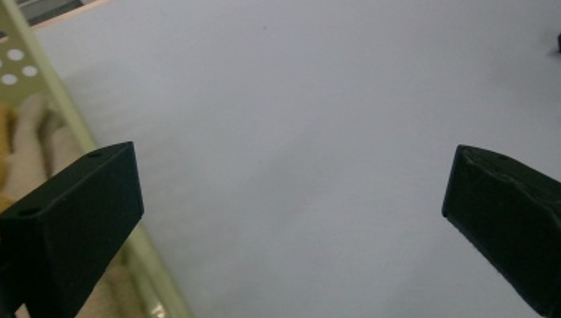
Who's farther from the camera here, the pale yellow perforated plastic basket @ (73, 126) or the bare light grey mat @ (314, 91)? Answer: bare light grey mat
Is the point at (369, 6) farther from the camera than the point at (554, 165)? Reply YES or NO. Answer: YES.
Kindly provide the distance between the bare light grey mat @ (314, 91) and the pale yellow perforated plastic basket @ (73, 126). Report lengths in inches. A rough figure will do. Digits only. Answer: 7
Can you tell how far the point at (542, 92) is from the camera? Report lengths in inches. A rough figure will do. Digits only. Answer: 11
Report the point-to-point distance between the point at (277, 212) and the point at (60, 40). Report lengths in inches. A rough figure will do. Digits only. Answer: 10
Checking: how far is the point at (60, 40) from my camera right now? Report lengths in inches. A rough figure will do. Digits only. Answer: 11
